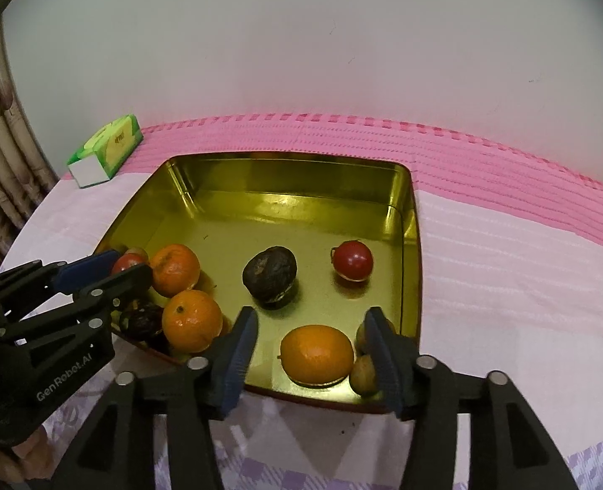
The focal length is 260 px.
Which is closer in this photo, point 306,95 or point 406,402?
point 406,402

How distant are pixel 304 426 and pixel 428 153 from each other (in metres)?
0.306

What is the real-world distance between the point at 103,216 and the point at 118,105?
0.327 meters

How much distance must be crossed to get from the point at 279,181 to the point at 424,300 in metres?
0.159

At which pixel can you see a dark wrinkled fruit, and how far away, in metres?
(270, 274), 0.160 metres

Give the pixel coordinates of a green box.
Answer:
[107, 150]

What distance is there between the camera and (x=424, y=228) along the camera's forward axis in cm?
20.4

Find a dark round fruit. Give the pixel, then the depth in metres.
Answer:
(142, 321), 0.142 metres

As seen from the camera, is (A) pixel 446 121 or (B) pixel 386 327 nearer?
(B) pixel 386 327

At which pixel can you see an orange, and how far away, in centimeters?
(317, 354), 12.2 centimeters

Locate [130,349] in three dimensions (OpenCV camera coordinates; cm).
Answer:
(-13.6, 8.1, 16.0)

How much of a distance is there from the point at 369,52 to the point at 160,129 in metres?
0.389

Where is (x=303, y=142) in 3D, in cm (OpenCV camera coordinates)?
(0.2, -13.0, 30.9)

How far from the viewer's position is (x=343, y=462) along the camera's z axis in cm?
10.7

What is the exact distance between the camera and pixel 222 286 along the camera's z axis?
19.0cm

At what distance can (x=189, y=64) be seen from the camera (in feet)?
1.061

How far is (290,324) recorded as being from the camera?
16.8 cm

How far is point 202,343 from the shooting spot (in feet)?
0.465

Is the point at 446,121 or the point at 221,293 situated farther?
the point at 446,121

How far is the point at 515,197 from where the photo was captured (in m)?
0.220

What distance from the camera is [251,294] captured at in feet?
0.605
